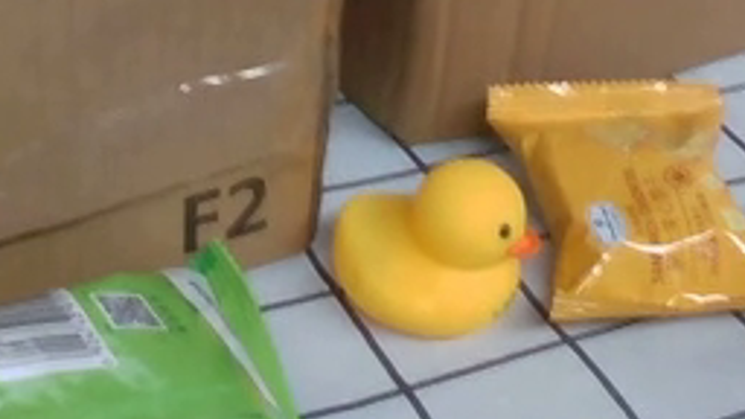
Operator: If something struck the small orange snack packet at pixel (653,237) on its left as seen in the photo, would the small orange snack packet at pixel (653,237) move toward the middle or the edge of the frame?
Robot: The edge
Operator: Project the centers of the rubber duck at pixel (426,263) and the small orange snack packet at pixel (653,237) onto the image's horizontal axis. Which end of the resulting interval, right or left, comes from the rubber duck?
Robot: Left
